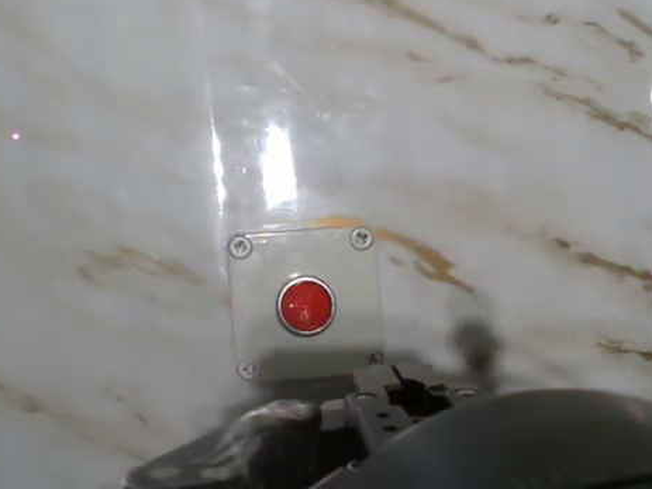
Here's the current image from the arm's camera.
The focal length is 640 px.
the red button near <307, 299> physical width ... 2.6 cm.
the red button near <307, 299> z distance from camera ... 30.4 cm.
